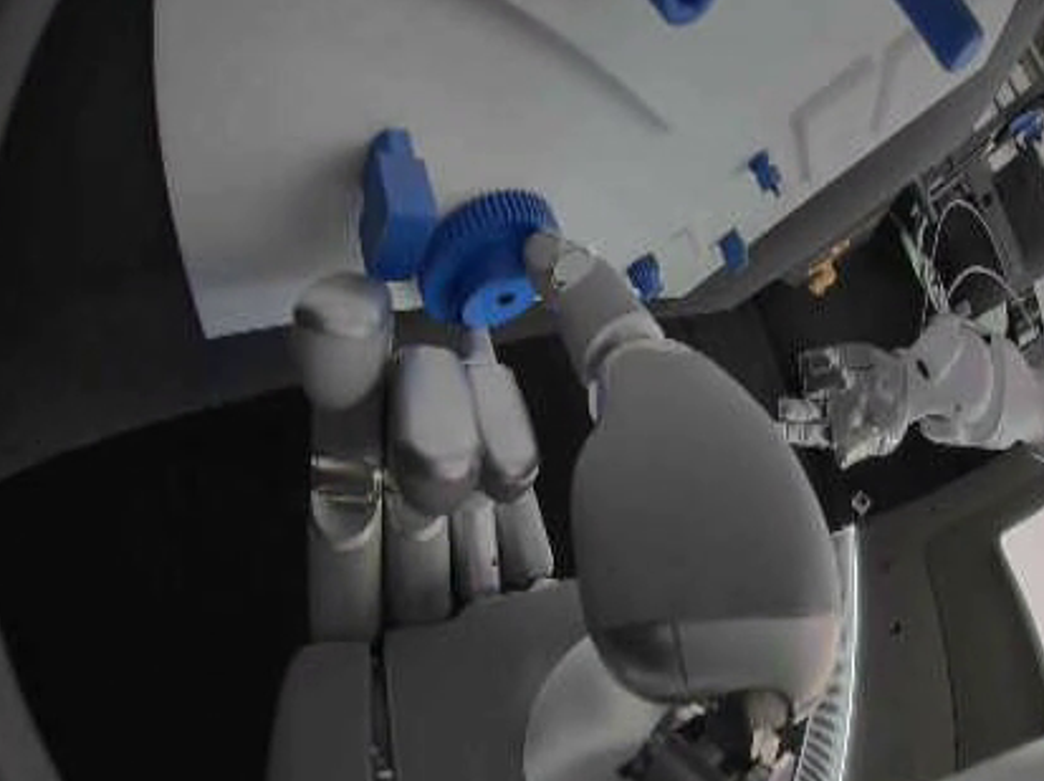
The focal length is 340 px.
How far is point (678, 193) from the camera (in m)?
0.163
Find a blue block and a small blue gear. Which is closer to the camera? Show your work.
Blue block: at (400, 200), depth ≈ 6.6 cm
Small blue gear: at (471, 274), depth ≈ 12.1 cm
Comparison: 6.6 < 12.1
Closer: blue block
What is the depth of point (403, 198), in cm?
6.7
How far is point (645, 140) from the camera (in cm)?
11.8
